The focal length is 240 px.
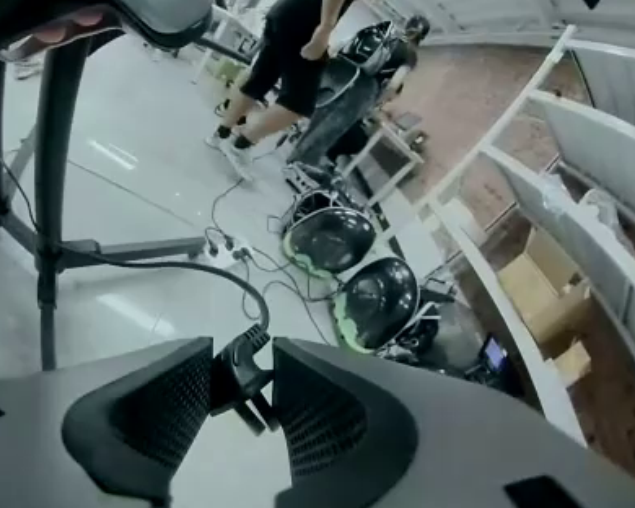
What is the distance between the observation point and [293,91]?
1029mm

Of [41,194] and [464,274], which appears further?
[464,274]

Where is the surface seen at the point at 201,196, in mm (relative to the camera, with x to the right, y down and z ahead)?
(-500, -246, 974)

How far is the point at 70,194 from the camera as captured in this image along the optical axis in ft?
1.67

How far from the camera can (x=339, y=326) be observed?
3.366ft

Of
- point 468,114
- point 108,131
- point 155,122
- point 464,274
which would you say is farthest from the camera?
point 468,114

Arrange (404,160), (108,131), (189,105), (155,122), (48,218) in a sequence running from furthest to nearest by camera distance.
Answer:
1. (404,160)
2. (189,105)
3. (155,122)
4. (108,131)
5. (48,218)

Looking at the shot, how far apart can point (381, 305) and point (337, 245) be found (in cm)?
26.8

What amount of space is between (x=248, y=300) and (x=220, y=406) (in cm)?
77.5

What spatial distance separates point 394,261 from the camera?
94.2 centimetres

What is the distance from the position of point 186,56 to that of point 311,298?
3.32 metres

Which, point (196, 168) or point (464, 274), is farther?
point (464, 274)

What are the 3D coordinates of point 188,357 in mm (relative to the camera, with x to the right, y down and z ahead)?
(-47, 42, 85)

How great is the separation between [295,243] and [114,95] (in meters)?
1.32

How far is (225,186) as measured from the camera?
115.1 cm

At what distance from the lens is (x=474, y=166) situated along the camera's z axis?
6.676ft

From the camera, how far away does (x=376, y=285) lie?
3.038ft

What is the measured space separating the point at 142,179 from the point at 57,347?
2.253 ft

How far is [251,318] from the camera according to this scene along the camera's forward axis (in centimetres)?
81.3

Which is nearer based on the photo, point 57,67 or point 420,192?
point 57,67

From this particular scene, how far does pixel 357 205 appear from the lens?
3.852 feet

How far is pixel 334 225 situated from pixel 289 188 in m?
0.83

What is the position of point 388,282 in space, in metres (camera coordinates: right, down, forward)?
(0.249, 0.102, 0.904)
